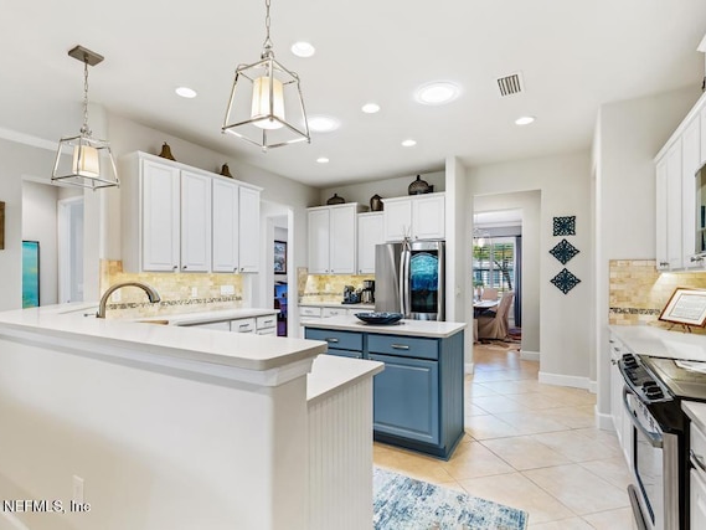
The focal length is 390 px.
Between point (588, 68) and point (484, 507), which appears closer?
point (484, 507)

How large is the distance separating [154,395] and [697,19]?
3366mm

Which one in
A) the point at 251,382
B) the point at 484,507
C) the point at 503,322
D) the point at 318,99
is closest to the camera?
the point at 251,382

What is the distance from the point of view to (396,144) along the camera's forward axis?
4436mm

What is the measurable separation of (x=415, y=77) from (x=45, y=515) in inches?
130

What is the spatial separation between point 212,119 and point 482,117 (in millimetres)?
2550

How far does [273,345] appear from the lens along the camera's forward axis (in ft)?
3.57

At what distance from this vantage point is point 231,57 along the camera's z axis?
8.62 feet

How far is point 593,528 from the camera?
6.63 ft

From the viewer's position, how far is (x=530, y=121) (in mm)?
3729

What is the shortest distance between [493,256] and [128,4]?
8828 millimetres

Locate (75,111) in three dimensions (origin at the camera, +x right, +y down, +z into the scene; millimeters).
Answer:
(-2470, -1366, 3400)

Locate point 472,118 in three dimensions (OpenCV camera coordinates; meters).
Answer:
(1.13, -1.39, 3.67)

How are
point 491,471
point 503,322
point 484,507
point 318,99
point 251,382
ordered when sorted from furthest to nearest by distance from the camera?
point 503,322 > point 318,99 > point 491,471 > point 484,507 > point 251,382

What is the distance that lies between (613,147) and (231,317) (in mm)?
3961

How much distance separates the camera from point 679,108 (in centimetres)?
312

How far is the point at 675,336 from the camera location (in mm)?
2605

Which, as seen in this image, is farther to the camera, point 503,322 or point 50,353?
point 503,322

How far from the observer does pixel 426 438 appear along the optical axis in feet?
9.05

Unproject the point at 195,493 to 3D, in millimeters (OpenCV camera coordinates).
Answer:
(-463, 670, 1127)

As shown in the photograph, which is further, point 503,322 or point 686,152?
point 503,322

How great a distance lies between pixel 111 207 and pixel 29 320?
203 cm

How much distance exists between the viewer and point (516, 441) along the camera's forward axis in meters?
3.08
